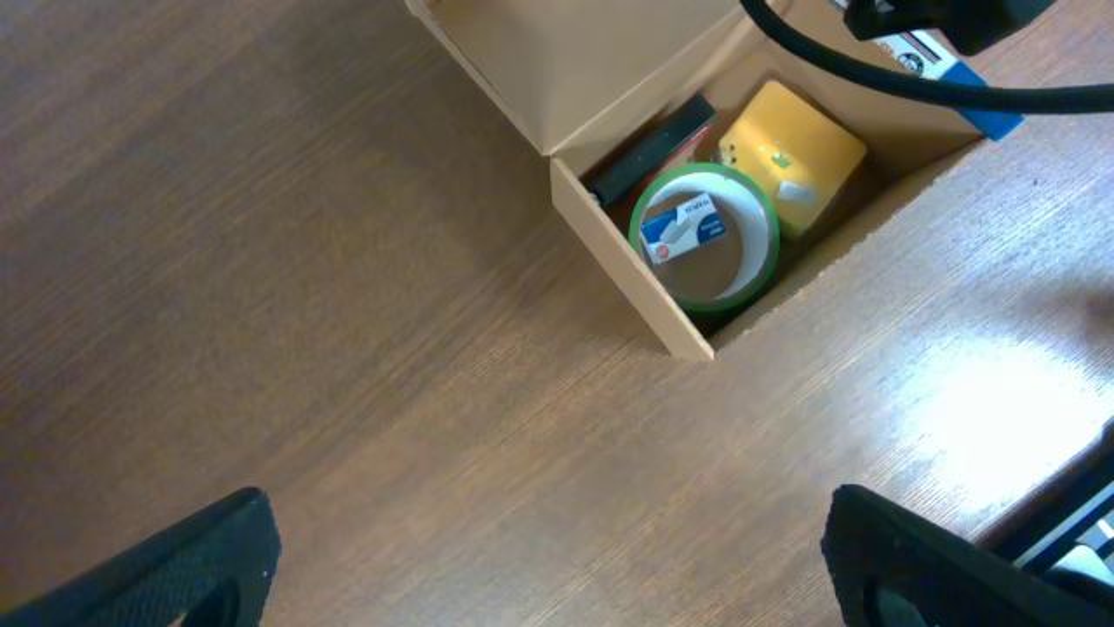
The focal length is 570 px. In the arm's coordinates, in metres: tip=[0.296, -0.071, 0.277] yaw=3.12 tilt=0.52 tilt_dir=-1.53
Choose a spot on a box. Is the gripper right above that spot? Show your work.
Box: pixel (585, 67)
Spot straight below the gripper: (572, 391)
Offset right in the image ≈ 0.005 m
Offset up in the image ≈ 0.176 m
Image right, in the arm's axes = (cos(yaw), sin(yaw)) = (cos(3.12), sin(3.12)) = (-1.000, 0.022)
Image up, in the arm's axes = (-sin(yaw), cos(yaw)) = (-0.022, -1.000)
Move = offset right · image right + offset up · image up = 0.005 · (-1.000, 0.022) + 0.176 · (-0.022, -1.000) = (-0.009, -0.176) m
Target = tip + move = (0.296, -0.071) + (-0.009, -0.176) = (0.287, -0.247) m
Distance to move = √((-0.009)² + (-0.176)²) = 0.176 m
Lined up (within 0.02 m)? 0.176 ≥ 0.02, so no
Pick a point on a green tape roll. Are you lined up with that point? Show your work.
Green tape roll: pixel (693, 180)
Spot straight below the gripper: (572, 391)
Offset right in the image ≈ 0.072 m
Offset up in the image ≈ 0.132 m
Image right, in the arm's axes = (cos(yaw), sin(yaw)) = (cos(3.12), sin(3.12)) = (-1.000, 0.022)
Image up, in the arm's axes = (-sin(yaw), cos(yaw)) = (-0.022, -1.000)
Move = offset right · image right + offset up · image up = 0.072 · (-1.000, 0.022) + 0.132 · (-0.022, -1.000) = (-0.075, -0.130) m
Target = tip + move = (0.296, -0.071) + (-0.075, -0.130) = (0.221, -0.201) m
Distance to move = √((-0.075)² + (-0.130)²) = 0.150 m
Lined up (within 0.02 m)? 0.150 ≥ 0.02, so no
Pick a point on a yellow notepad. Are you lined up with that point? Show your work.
Yellow notepad: pixel (787, 147)
Spot straight below the gripper: (572, 391)
Offset right in the image ≈ 0.139 m
Offset up in the image ≈ 0.162 m
Image right, in the arm's axes = (cos(yaw), sin(yaw)) = (cos(3.12), sin(3.12)) = (-1.000, 0.022)
Image up, in the arm's axes = (-sin(yaw), cos(yaw)) = (-0.022, -1.000)
Move = offset right · image right + offset up · image up = 0.139 · (-1.000, 0.022) + 0.162 · (-0.022, -1.000) = (-0.143, -0.159) m
Target = tip + move = (0.296, -0.071) + (-0.143, -0.159) = (0.153, -0.230) m
Distance to move = √((-0.143)² + (-0.159)²) = 0.214 m
Lined up (within 0.02 m)? 0.214 ≥ 0.02, so no
